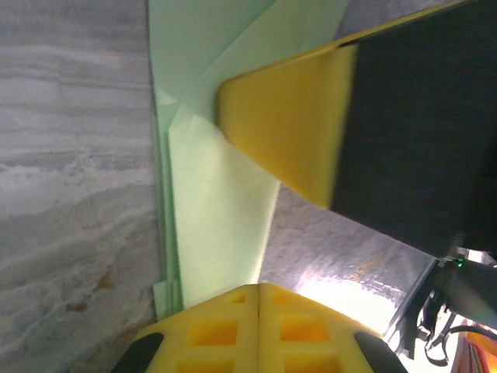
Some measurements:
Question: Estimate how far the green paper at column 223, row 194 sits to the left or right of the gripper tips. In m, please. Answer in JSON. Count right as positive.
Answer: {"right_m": -0.011}

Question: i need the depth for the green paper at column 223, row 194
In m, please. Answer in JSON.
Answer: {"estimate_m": 0.097}

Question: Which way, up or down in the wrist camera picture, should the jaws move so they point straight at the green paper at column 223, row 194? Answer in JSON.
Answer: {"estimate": "up"}

